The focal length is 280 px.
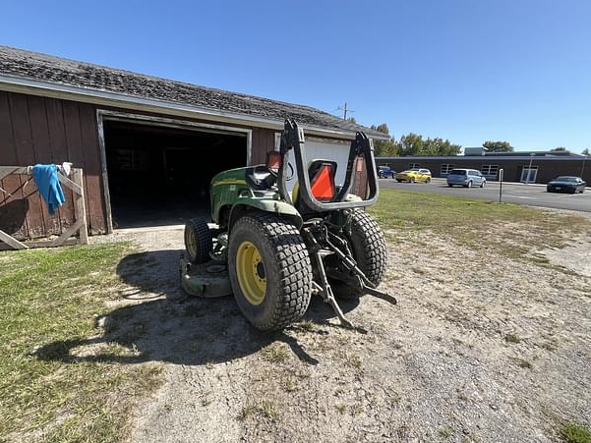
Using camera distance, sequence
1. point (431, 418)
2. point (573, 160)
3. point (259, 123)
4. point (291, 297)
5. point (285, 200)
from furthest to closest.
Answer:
point (573, 160)
point (259, 123)
point (285, 200)
point (291, 297)
point (431, 418)

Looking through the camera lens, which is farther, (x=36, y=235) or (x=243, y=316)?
(x=36, y=235)

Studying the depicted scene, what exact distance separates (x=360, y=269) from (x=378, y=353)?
2.70ft

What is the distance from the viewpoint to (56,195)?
480cm

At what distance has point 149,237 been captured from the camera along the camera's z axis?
5906mm

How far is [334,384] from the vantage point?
6.39ft

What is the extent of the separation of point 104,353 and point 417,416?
90.1 inches

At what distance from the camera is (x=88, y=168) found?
575 centimetres

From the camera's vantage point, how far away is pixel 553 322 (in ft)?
9.29

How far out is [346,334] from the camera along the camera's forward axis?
8.33ft

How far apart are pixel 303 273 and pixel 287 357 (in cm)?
68

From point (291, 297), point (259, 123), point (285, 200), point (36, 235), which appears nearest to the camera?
point (291, 297)

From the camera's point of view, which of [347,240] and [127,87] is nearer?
[347,240]

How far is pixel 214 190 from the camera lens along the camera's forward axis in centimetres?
401

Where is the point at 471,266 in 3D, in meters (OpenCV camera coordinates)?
(2.86, 0.74, 4.51)

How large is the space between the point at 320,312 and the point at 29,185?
5809mm

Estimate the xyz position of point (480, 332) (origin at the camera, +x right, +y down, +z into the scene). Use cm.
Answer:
(176, 106, 263)

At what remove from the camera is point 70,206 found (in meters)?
5.47

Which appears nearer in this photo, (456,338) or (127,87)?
(456,338)

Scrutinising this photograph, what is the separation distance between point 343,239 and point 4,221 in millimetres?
6012

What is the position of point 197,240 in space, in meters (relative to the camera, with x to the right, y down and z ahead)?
(-1.33, 0.25, 3.83)

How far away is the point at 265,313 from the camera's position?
2290 millimetres

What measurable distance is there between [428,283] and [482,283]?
774mm
